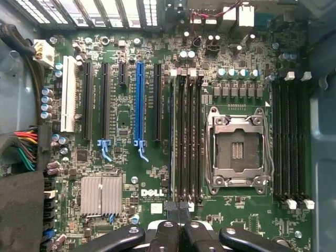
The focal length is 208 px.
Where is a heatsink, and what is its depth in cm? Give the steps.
Location: (101, 193)
Edge pixels: (80, 196), (121, 196)
Size in pixels = 121 - 80 = 41 px
True size ≈ 4.4 cm
Distance = focal length * true size / size in pixels = 208 * 4.4 / 41 = 22.3 cm
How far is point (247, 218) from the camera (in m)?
0.24
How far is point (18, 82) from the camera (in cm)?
21.5
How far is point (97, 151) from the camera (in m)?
0.24
